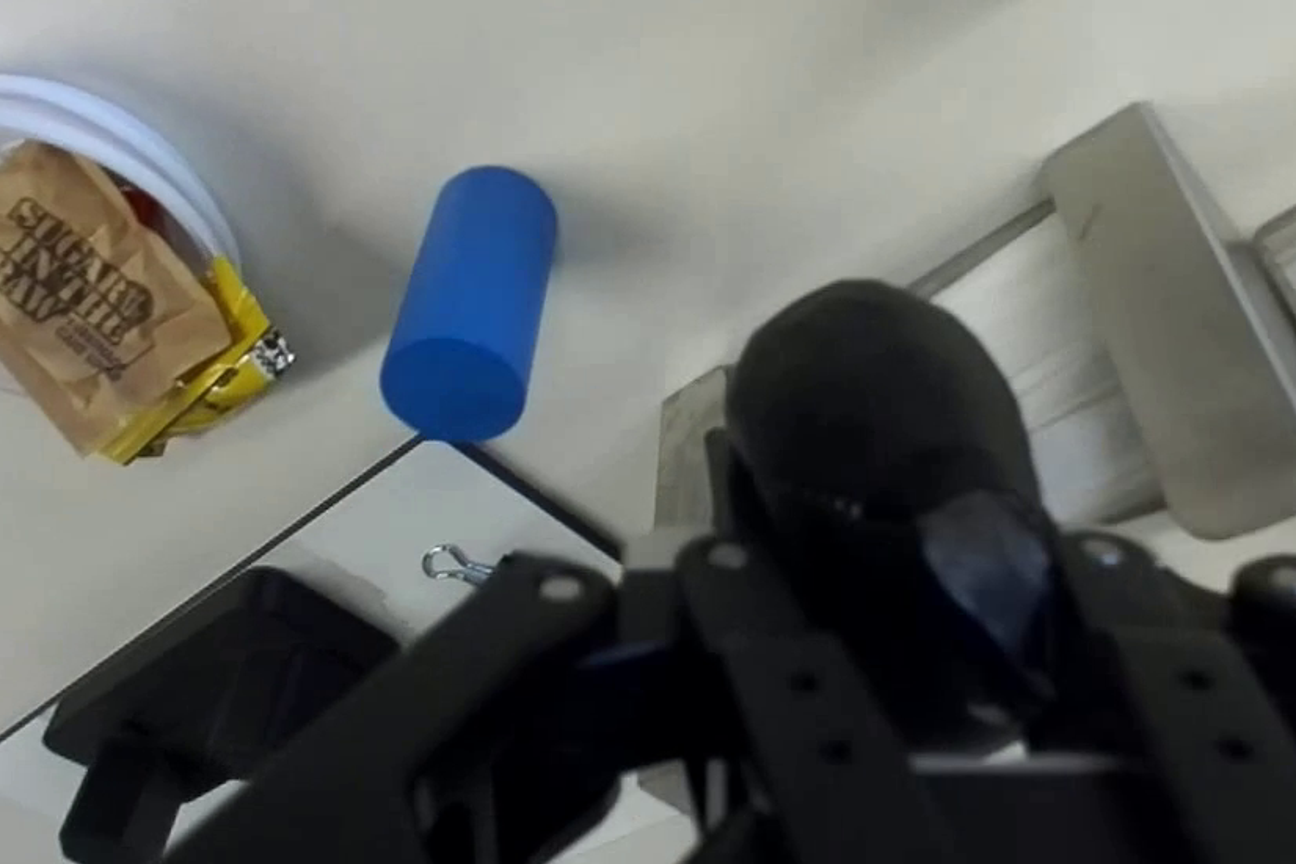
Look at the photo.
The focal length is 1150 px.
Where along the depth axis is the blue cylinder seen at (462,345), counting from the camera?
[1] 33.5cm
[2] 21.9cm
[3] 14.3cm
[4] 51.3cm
2
